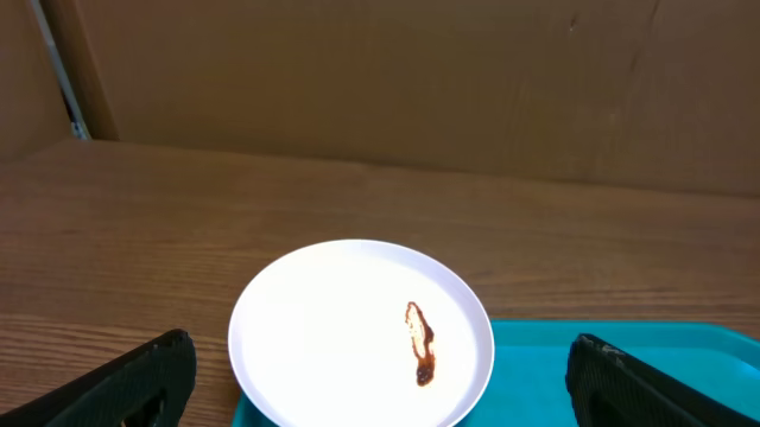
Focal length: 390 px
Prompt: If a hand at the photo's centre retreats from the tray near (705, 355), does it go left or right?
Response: left

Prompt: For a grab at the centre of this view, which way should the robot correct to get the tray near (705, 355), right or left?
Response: right

